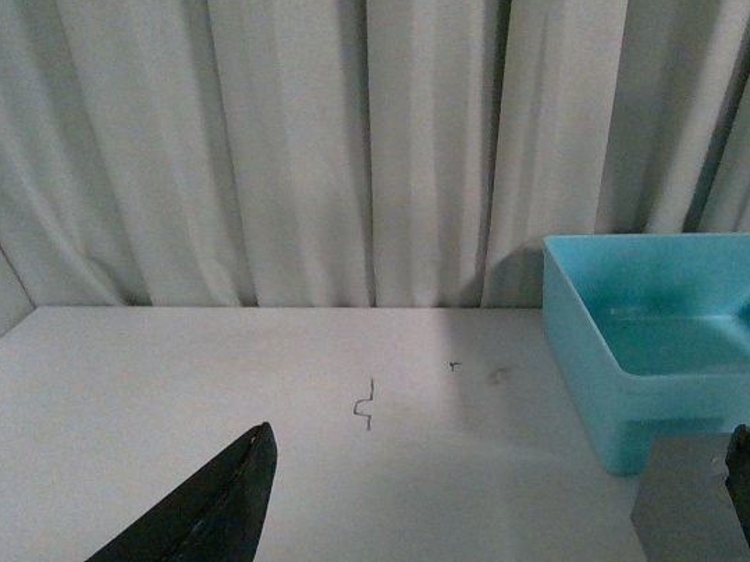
Question: Would the gripper have to move left or right to meet the gray cube at 688,466? Use a full sentence.
Answer: Compared with the jaws, the gray cube at 688,466 is off to the right.

Question: What is the projected distance from the fingertips to the gray cube at 688,466 along the approach direction (mm)? Use a full sentence.
Answer: Depth-wise, along the approach, the gray cube at 688,466 lies in front of the fingers by 162 mm.

